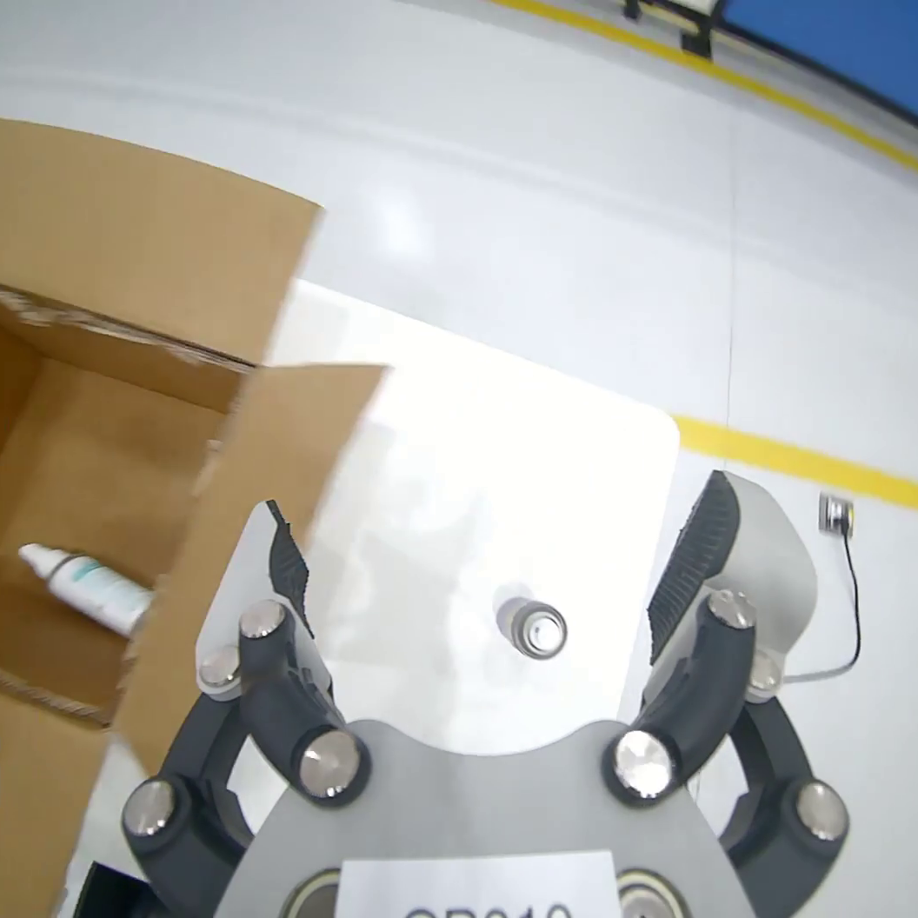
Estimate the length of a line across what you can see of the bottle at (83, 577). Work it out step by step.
Actual size: about 4.3 cm
Edges: (69, 603), (94, 559)
Size in pixels = sqrt((94 - 69)^2 + (603 - 559)^2) = 51 px
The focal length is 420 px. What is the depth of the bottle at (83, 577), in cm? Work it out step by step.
Depth = focal length * actual size / size in pixels = 420 * 4.3 / 51 = 35.4 cm
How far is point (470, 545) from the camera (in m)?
0.423
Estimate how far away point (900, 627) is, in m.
1.144
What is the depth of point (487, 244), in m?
1.236
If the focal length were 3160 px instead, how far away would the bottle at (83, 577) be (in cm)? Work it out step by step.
Depth = focal length * actual size / size in pixels = 3160 * 4.3 / 51 = 266.4 cm
